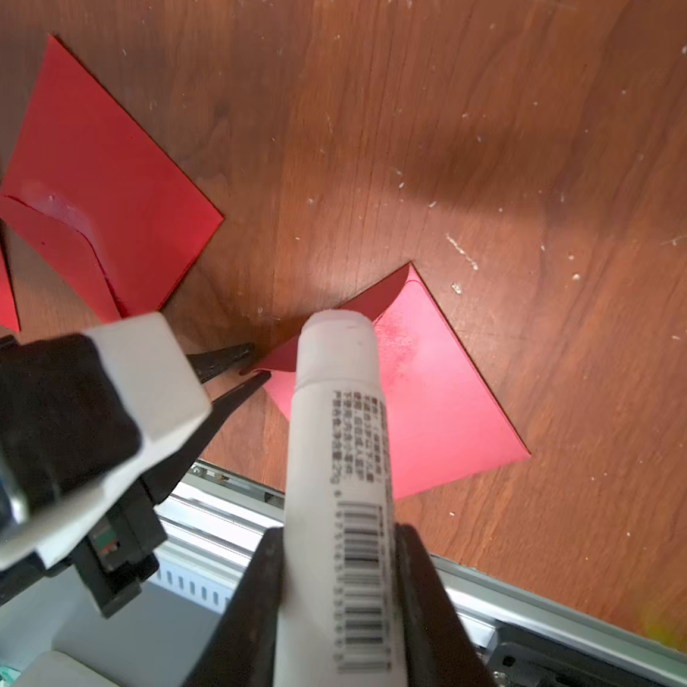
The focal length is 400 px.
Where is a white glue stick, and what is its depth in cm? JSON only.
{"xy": [338, 616], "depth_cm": 7.1}
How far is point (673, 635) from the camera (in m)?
0.21
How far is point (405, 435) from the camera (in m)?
0.21
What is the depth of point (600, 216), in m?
0.15
